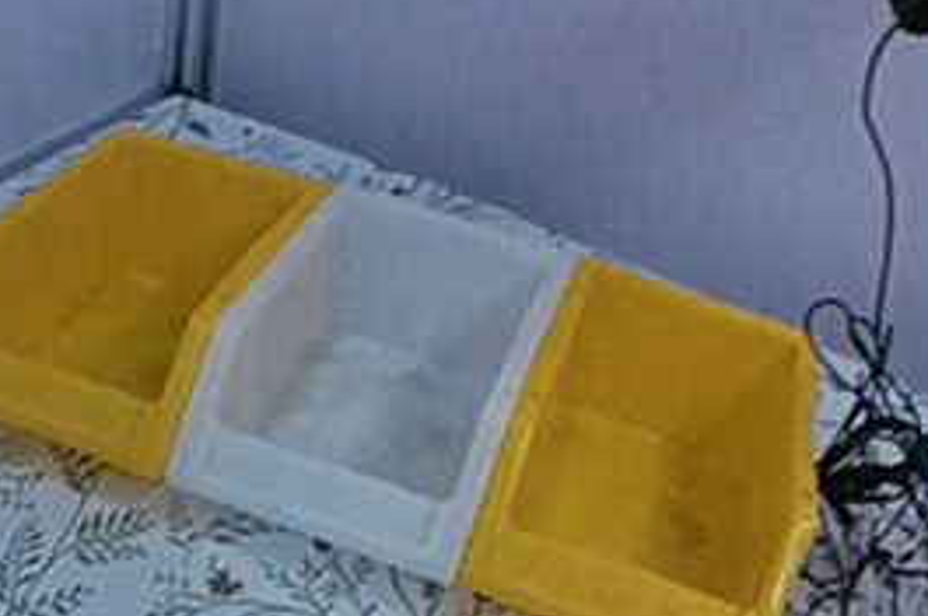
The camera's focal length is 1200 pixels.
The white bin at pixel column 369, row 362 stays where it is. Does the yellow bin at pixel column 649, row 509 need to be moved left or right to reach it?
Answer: Left
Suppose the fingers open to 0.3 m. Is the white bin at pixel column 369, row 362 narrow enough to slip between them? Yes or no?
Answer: Yes
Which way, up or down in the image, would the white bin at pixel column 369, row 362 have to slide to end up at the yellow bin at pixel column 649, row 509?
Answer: Down
